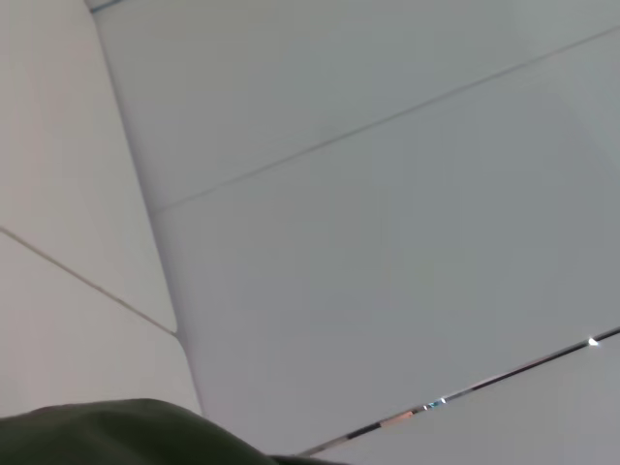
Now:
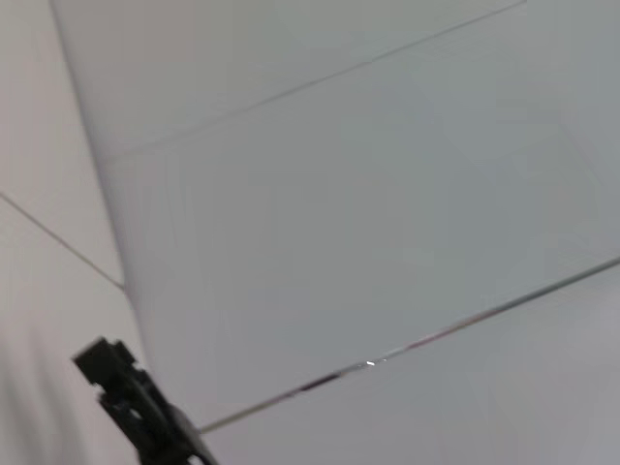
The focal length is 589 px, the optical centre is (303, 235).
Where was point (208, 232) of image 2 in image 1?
[255, 281]
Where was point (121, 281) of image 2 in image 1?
[174, 328]
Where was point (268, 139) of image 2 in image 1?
[311, 190]
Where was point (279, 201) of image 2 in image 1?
[322, 250]
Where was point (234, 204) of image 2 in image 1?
[279, 254]
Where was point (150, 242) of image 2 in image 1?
[201, 290]
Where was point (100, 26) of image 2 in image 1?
[152, 81]
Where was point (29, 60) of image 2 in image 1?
[90, 127]
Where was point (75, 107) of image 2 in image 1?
[130, 160]
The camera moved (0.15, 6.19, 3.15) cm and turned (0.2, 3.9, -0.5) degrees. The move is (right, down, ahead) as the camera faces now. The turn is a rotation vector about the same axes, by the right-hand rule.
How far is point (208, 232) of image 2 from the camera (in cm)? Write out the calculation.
In image 1: (255, 281)
Lens distortion: small
With the camera's turn undone = (255, 281) rotated by (-0.2, -3.9, 0.5) degrees = (214, 283)
Shift in y = 283 - 232 = 51 px
Pixels from centre = 283 - 235 = 48 px
Depth = (focal length × move down - pixels from centre × move ahead) / shift = (589 × 6.19 - 48 × 3.15) / 51 = (3645.91 - 151.2) / 51 = 3494.71 / 51 = 68.5 cm
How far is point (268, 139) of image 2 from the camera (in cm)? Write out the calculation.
In image 1: (311, 190)
Lens distortion: small
With the camera's turn undone = (311, 190) rotated by (-0.2, -3.9, 0.5) degrees = (271, 192)
Shift in y = 192 - 139 = 53 px
Pixels from centre = 192 - 235 = -43 px
Depth = (focal length × move down - pixels from centre × move ahead) / shift = (589 × 6.19 - (-43) × 3.15) / 53 = (3645.91 - (-135.45)) / 53 = 3781.36 / 53 = 71.3 cm
